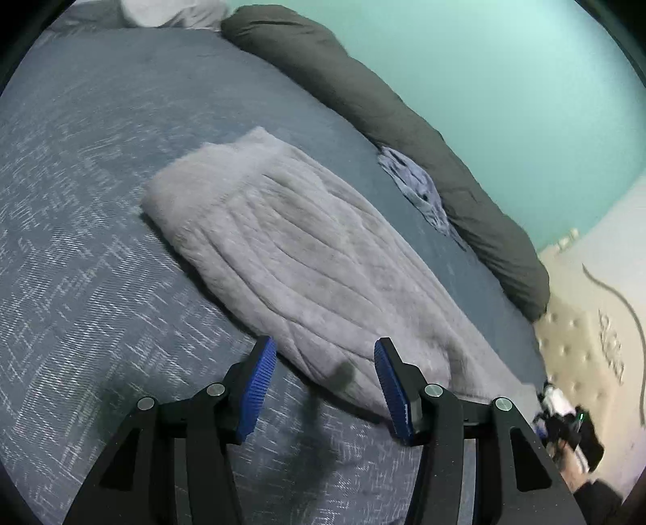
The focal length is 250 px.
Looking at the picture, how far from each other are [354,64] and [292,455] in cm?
96.4

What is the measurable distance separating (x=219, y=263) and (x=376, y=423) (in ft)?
0.580

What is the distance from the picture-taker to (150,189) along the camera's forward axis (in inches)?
4.88

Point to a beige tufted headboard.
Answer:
(573, 339)

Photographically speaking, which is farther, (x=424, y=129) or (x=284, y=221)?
(x=424, y=129)

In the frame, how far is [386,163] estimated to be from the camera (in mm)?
602

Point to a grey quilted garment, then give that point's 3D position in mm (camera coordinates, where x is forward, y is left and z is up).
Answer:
(283, 250), at (154, 25, 15)

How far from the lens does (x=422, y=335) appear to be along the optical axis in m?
0.180

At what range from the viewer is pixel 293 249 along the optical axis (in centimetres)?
15.7

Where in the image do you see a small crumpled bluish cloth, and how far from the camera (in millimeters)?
(420, 190), 628 millimeters

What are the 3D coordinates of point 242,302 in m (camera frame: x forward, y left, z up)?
(0.136, 0.047, -0.016)

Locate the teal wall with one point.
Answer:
(505, 81)

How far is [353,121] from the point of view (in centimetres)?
62.4

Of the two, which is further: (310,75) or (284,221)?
(310,75)

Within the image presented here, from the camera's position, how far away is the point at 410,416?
0.220 feet

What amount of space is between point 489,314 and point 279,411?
2.172 feet

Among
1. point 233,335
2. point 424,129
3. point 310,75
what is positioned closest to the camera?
point 233,335

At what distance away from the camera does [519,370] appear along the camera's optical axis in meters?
0.563

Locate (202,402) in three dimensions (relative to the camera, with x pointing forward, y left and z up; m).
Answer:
(0.066, 0.040, -0.042)

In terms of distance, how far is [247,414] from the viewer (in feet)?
0.231

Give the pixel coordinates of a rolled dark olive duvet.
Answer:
(404,109)

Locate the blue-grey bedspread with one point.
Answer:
(81, 202)

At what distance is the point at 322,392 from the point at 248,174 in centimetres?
16.5
